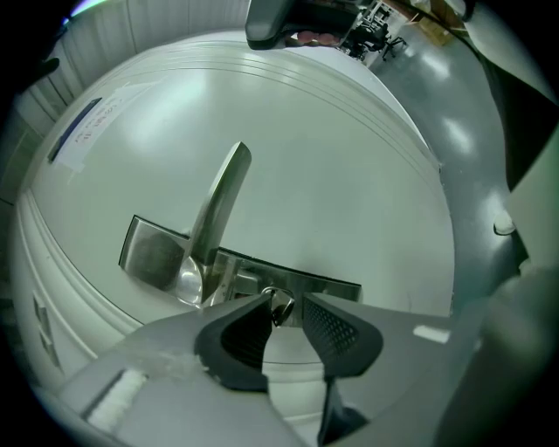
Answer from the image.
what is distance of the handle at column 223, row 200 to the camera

84 mm.

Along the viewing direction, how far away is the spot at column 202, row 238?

77 mm.

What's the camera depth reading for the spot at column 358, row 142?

229 mm.

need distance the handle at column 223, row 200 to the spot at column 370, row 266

221 mm.

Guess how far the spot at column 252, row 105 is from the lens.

188 mm.

